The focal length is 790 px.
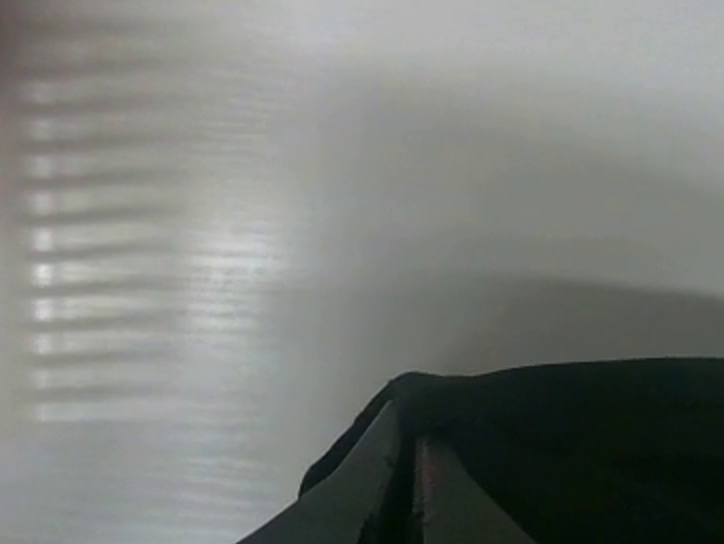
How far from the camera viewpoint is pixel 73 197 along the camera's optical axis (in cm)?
24.4

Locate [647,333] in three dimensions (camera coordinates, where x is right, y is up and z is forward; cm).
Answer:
(9.4, -2.0, 25.1)

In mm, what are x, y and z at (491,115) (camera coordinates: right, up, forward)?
(41, 49, 247)

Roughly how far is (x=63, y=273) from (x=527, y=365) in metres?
0.145

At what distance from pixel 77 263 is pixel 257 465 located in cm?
8.2

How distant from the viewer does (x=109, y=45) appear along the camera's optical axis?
0.242 metres

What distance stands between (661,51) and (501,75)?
53 millimetres

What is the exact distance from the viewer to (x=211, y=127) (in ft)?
0.801

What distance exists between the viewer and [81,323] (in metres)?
0.245

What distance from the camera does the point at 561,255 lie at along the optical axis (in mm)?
249

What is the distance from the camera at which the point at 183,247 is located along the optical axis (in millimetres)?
246

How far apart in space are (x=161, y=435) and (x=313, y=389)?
0.160 ft

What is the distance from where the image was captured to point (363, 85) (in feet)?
0.803

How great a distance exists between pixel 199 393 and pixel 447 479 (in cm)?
15.8

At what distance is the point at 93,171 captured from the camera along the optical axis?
243 mm

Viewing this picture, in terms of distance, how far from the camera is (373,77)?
0.803ft

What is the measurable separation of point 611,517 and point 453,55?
149 millimetres

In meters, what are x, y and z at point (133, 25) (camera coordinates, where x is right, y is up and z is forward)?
(-0.066, 0.072, 0.242)
